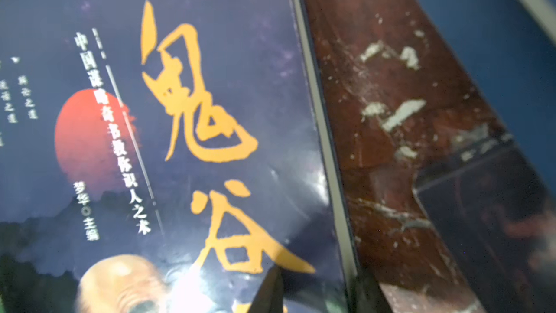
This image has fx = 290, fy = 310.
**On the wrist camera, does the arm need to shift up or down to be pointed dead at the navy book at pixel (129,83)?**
up

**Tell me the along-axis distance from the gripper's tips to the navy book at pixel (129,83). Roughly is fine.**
2 centimetres

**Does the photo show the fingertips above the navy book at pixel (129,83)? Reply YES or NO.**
NO

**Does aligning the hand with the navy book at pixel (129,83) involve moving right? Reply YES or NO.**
NO

